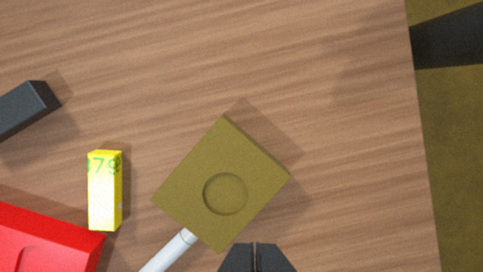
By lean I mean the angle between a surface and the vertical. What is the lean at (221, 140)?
90 degrees
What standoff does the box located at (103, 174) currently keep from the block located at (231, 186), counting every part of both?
3.1 centimeters
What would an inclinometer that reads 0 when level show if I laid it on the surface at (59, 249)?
0 degrees
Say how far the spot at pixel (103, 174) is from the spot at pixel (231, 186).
10.2 centimeters
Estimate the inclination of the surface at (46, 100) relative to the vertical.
1 degree
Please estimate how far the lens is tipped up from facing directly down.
10 degrees
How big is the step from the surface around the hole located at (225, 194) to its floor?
0.3 centimeters
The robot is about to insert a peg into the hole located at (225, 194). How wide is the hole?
3.5 centimeters
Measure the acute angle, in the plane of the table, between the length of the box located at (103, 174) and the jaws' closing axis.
86 degrees
